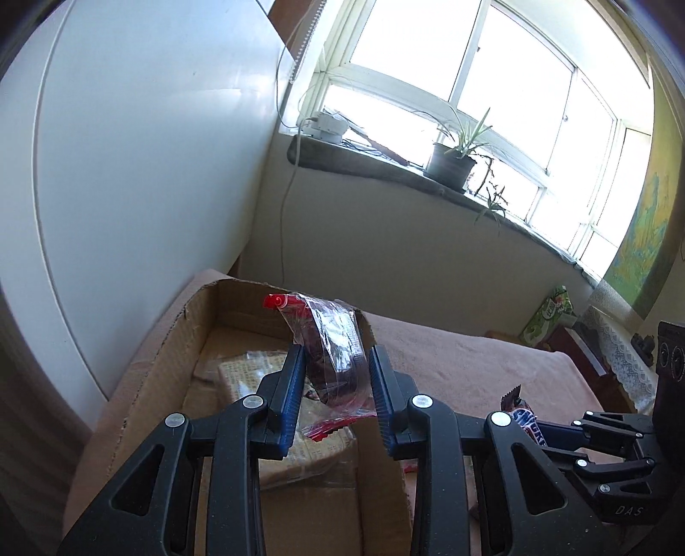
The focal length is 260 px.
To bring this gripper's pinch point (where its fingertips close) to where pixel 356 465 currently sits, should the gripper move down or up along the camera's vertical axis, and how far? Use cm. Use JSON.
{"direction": "down", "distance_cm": 11.5}

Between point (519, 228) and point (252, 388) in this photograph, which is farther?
point (519, 228)

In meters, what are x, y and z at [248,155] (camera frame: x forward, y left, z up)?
(0.453, 0.173, 0.250)

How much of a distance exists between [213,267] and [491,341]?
531 mm

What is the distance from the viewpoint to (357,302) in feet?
2.682

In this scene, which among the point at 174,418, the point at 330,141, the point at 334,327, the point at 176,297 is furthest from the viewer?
the point at 330,141

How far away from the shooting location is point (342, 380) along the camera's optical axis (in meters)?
0.106

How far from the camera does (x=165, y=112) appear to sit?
6.00 inches

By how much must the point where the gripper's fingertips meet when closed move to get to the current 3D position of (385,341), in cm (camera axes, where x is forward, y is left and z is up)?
(20.4, -6.3, -4.0)

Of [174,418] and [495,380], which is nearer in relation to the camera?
[174,418]

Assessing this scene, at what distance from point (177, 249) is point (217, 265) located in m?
0.198

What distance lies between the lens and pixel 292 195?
65.1 cm

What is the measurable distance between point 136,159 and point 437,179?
29.19 inches

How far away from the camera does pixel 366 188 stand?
2.137 feet

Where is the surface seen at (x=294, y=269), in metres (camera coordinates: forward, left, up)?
(0.752, 0.121, 0.041)

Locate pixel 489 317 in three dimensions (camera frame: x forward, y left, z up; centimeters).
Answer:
(90.9, -60.1, -13.2)

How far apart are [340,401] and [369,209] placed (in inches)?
24.72

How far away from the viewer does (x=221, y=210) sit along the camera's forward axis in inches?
16.15

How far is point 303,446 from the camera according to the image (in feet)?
0.502

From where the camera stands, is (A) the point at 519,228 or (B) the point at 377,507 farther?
(A) the point at 519,228

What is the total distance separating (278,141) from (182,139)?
43.5 cm

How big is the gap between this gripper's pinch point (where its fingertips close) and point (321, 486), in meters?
0.124

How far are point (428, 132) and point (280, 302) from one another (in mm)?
1457

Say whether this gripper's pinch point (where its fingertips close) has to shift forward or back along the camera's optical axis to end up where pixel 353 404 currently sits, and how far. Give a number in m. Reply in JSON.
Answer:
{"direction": "back", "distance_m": 0.022}

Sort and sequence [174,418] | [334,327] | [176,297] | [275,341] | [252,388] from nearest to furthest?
[174,418] → [334,327] → [252,388] → [275,341] → [176,297]

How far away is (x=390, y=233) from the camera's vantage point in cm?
71.2

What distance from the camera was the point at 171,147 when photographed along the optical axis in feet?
0.626
